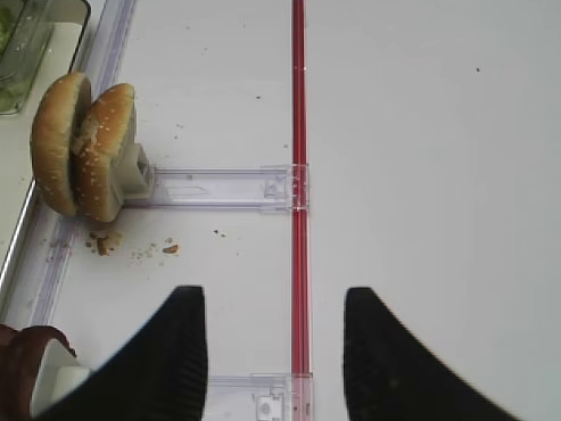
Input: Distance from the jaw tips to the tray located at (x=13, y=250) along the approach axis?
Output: 9.0 in.
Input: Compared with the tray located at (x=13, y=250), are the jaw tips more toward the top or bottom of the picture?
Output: Bottom.
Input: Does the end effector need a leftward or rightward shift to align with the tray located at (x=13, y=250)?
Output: Left.
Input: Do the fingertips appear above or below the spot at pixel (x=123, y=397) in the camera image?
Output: Above.
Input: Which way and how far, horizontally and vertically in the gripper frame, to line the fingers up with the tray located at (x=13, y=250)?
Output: 6.8 in left, 4.3 in down.
